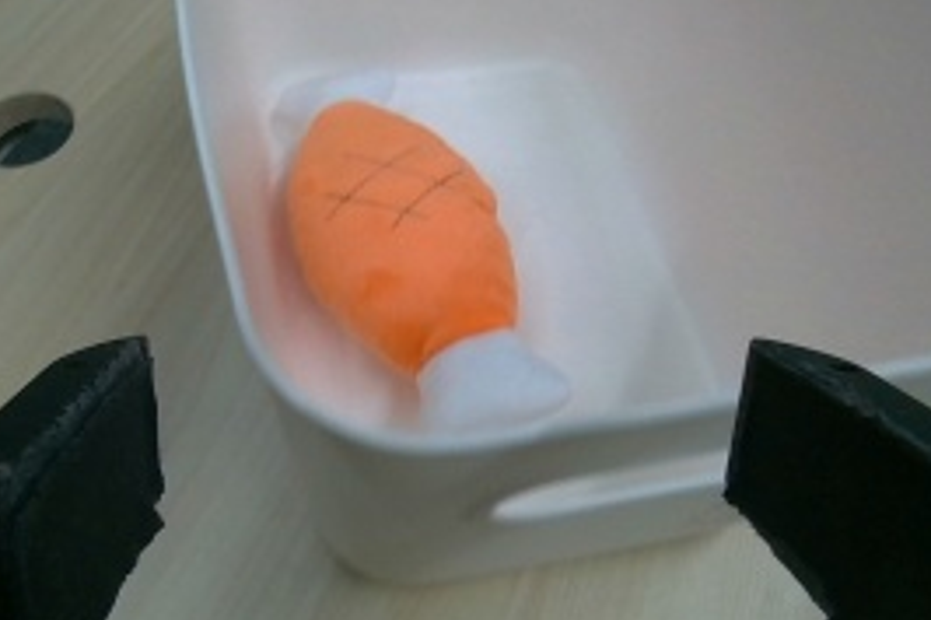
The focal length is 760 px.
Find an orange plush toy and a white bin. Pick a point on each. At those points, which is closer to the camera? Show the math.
Orange plush toy: pixel (400, 229), depth ≈ 25.8 cm
White bin: pixel (862, 190), depth ≈ 22.8 cm
Compare the depths: 22.8 < 25.8
Answer: white bin
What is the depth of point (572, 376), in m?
0.296
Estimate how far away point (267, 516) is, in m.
0.273
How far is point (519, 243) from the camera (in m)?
0.325
